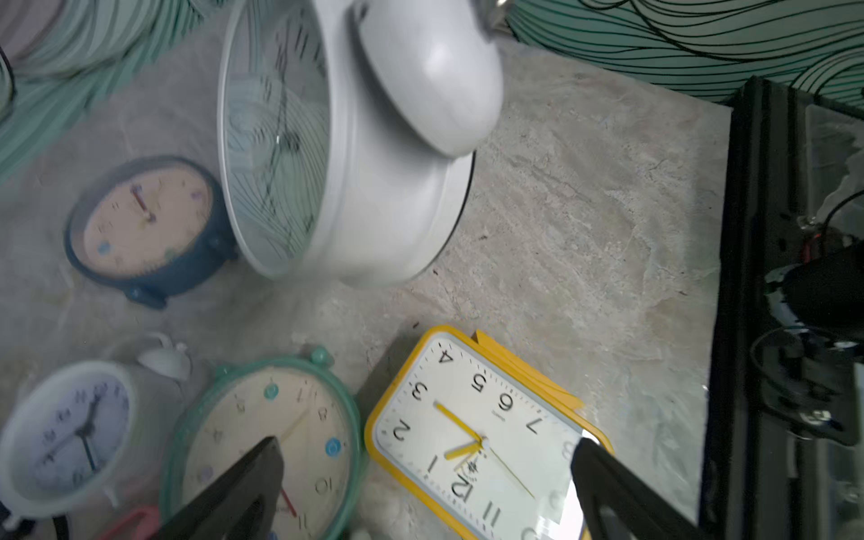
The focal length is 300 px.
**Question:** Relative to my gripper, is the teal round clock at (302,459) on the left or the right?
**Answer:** Left.

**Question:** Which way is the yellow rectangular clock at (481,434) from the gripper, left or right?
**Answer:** Right.

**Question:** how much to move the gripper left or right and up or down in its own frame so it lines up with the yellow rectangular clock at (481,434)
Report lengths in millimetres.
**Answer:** Right: 37 millimetres; down: 93 millimetres.

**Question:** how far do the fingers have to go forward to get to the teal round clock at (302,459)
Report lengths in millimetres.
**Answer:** 67 millimetres.

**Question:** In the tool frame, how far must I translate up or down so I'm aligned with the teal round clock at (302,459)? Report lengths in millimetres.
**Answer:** Down: 107 millimetres.

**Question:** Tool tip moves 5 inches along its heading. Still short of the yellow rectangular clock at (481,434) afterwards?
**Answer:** Nope.

